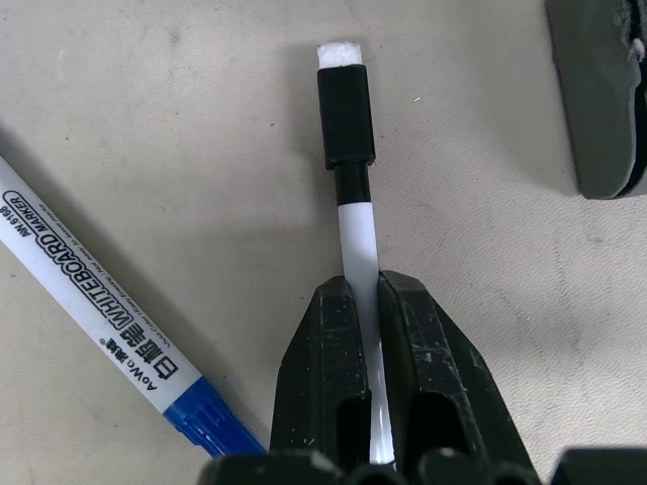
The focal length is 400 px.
Can you tell how far point (215, 355) is from the camera? 111 mm
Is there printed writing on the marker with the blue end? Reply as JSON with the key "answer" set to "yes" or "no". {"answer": "yes"}
What's the range from the camera to point (461, 259)? 110 mm
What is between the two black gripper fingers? A thin white marker with a black cap is between the gripper fingers.
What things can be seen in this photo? There is a white whiteboard marker with a blue cap, a thin white marker with a black cap, a dark grey-green object at the edge, and a black gripper over a pale surface.
How far away from the viewer does the blue-capped marker at (96, 312) sit? 101 mm
Say the depth of the thin black-capped marker at (346, 121). 102 mm
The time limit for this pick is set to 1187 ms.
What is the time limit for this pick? The time limit for this pick is 1187 ms.
